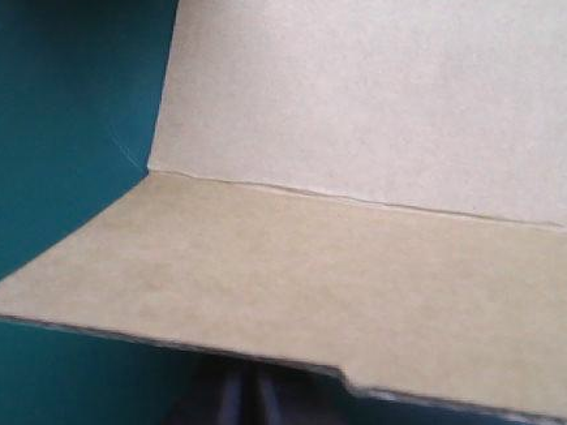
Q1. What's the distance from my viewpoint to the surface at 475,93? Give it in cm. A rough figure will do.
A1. 19cm.

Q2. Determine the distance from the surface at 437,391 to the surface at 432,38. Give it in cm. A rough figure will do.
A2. 13cm.

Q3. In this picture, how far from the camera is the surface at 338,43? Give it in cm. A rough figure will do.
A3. 19cm.

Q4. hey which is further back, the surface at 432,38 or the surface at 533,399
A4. The surface at 432,38.

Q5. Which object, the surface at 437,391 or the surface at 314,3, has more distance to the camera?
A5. The surface at 314,3.

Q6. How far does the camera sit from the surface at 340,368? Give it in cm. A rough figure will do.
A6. 9cm.

